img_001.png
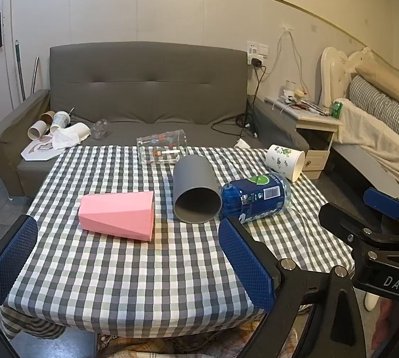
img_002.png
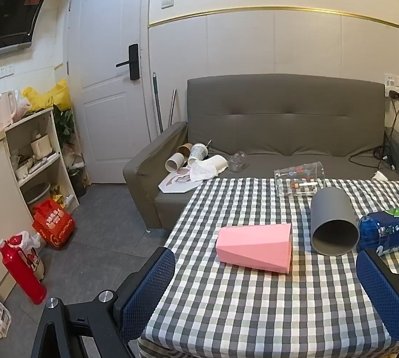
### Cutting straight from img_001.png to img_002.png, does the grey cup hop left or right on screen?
Right

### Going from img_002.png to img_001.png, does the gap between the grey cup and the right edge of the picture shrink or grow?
Grow

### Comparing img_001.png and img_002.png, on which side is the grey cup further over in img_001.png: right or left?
Left

